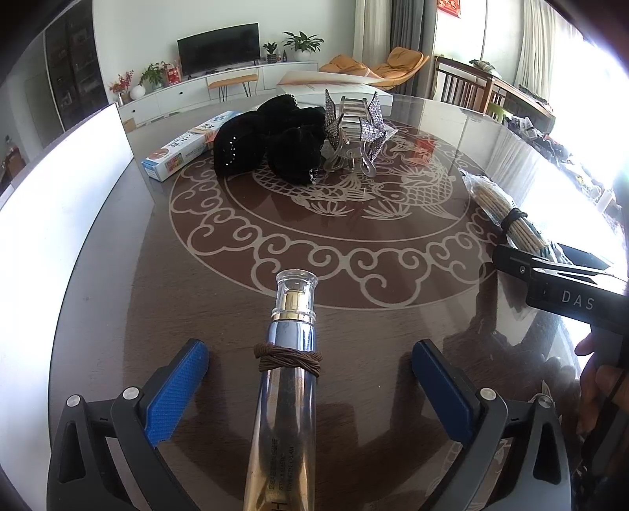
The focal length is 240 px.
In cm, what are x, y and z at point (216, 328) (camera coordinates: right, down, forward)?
(-5.0, 3.0, 12.3)

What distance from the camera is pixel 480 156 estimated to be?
27.0 cm

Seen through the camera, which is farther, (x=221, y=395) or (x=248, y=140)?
(x=248, y=140)

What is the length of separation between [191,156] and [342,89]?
32.1 centimetres

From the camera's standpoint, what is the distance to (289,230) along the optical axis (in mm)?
165

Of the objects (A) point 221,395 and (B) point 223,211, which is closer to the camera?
(A) point 221,395

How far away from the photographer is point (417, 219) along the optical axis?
174 millimetres

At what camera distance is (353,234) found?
0.163 metres

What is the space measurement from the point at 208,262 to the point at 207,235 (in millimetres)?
26

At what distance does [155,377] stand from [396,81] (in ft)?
7.781

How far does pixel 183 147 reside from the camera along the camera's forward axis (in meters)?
0.212

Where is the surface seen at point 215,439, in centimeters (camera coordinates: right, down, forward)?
(-4.4, 7.9, 8.9)

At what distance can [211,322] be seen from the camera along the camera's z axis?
12.5 centimetres

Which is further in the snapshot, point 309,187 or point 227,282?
point 309,187

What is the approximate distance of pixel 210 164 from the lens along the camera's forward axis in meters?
0.227

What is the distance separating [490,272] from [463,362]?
0.079m

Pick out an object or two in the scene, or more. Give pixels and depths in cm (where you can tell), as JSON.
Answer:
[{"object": "round patterned table", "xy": [354, 244], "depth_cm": 15.8}, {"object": "white board", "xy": [59, 189]}, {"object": "long blue-and-white box", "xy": [189, 149], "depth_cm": 22.1}, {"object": "black scrunchie", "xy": [271, 142], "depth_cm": 17.3}, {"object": "slim cosmetic bottle", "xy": [289, 377], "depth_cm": 8.8}]

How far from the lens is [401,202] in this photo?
186 mm
